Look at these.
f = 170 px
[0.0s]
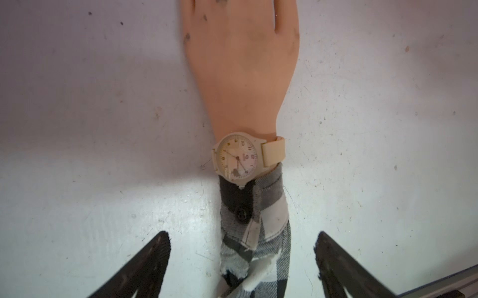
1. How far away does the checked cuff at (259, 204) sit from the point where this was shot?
The checked cuff at (259, 204) sits about 4.4 inches away.
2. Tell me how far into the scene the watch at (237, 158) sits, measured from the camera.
4.3 inches from the camera.
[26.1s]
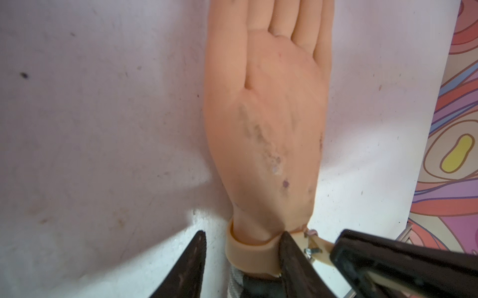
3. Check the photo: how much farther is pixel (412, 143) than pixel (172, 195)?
It's 9.2 inches deeper.
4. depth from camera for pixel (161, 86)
It's roughly 3.1 inches from the lens.
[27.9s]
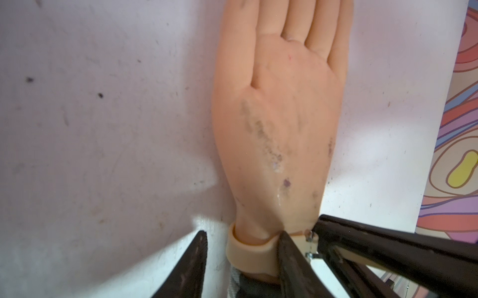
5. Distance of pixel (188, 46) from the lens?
Depth: 3.1 inches.
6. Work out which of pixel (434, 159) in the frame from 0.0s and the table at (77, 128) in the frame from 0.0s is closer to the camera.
The table at (77, 128) in the frame from 0.0s, it seems.
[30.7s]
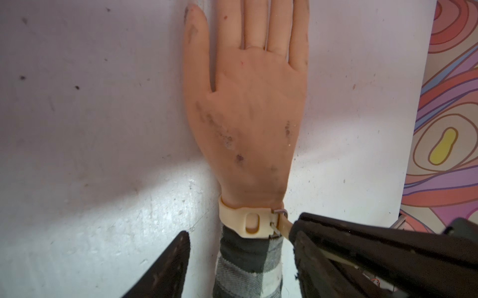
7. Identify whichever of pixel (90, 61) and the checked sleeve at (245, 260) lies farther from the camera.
The checked sleeve at (245, 260) is deeper.
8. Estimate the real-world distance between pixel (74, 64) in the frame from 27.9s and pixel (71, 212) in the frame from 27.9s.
Around 2.2 inches, point to point.
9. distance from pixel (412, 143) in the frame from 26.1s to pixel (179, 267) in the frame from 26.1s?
Somewhere around 17.8 inches.
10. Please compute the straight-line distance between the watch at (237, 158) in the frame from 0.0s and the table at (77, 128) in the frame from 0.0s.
That's roughly 4.6 inches.
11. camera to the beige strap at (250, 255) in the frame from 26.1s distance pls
It's about 3.6 inches away.
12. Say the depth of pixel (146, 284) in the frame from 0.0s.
Looks like 3.2 inches.
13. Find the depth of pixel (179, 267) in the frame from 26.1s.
About 2.7 inches.
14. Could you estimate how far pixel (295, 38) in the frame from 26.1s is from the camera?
It's roughly 3.6 inches from the lens.
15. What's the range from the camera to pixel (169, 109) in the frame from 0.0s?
It's roughly 5.3 inches from the lens.
